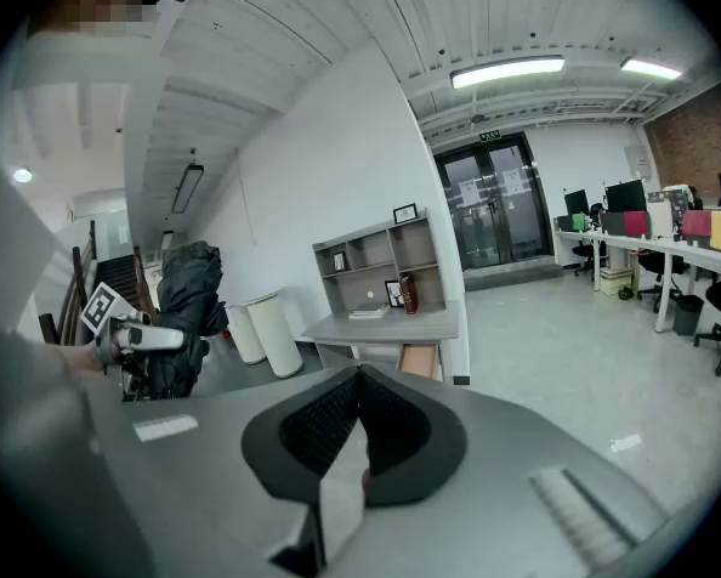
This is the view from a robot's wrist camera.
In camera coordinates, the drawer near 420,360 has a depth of 2.9 ft.
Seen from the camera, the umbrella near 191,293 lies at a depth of 0.7 ft.
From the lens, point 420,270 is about 3.9 ft away.
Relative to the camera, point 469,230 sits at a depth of 10.6 ft.
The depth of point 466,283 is 11.1 ft.
